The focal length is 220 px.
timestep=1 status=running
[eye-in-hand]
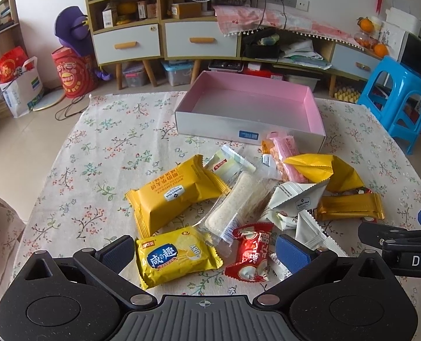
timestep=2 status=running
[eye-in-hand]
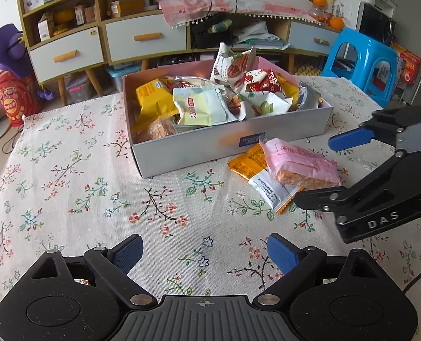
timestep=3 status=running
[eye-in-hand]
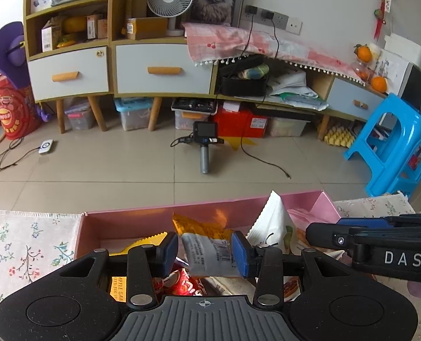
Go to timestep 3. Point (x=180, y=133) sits 94.1 cm from the camera.
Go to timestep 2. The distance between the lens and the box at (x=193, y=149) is 21.7 cm.
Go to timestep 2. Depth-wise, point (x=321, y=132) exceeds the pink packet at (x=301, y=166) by 9.3 cm.
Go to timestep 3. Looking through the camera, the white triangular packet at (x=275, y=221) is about 14.3 cm away.
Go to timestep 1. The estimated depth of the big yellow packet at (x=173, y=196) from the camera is 24.6 cm.
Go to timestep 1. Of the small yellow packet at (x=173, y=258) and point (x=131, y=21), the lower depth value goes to the small yellow packet at (x=173, y=258).
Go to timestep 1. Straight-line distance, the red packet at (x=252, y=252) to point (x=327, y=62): 123.1 cm.
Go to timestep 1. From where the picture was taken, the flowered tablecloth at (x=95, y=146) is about 36.1 cm away.
